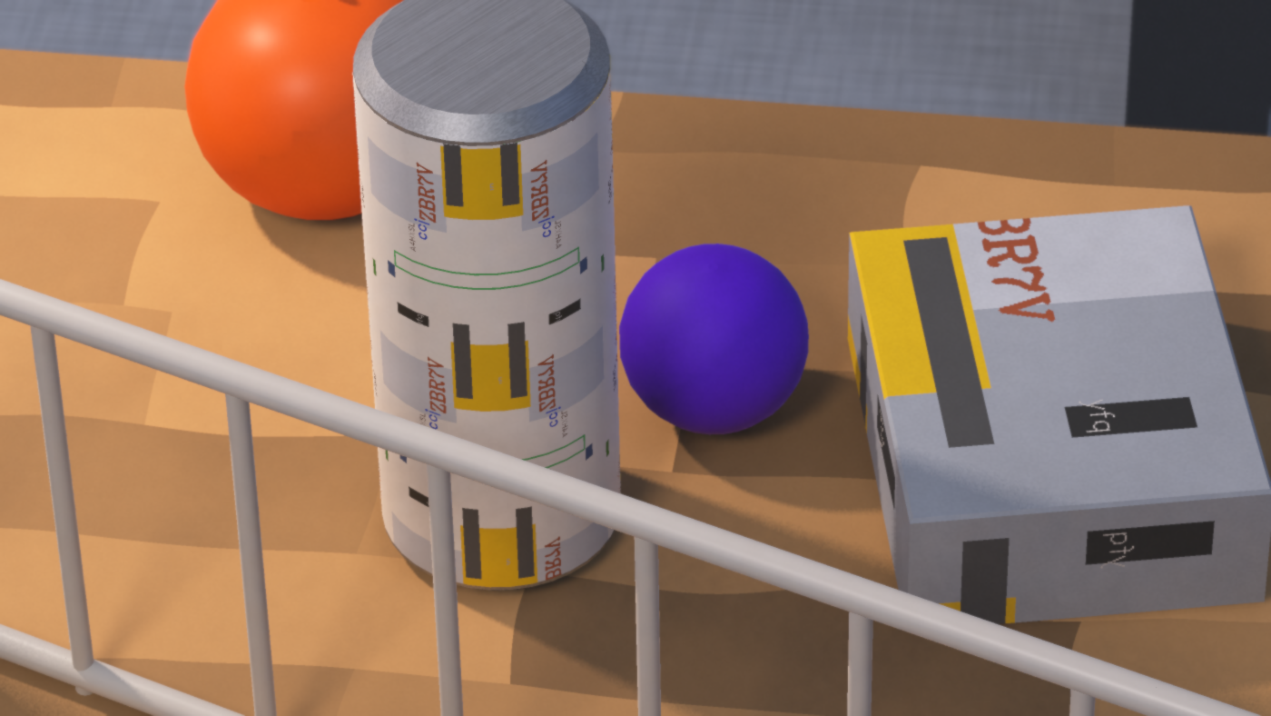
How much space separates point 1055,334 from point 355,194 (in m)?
0.173

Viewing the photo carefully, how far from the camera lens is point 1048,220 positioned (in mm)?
1162

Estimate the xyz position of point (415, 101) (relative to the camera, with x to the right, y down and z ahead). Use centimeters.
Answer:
(-4.5, -5.2, 103.8)

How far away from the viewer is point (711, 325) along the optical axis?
1131mm

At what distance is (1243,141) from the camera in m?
1.236

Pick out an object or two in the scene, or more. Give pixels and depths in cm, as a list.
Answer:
- ball (714, 339): 113.1 cm

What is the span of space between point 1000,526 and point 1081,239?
9.3 centimetres

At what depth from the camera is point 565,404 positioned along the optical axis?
3.571 ft

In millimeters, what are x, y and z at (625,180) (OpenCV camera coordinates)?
(-2, -43, 1228)

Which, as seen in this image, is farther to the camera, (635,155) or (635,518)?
(635,155)

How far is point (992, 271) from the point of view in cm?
115.0

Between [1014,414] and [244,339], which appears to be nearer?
[1014,414]

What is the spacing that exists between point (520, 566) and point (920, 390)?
0.095 meters

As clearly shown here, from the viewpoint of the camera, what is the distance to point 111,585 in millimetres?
1127

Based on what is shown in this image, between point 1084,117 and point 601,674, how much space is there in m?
1.482

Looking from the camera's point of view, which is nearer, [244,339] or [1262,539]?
[1262,539]

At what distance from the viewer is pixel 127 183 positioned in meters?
1.230

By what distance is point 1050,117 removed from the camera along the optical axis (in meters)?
2.556
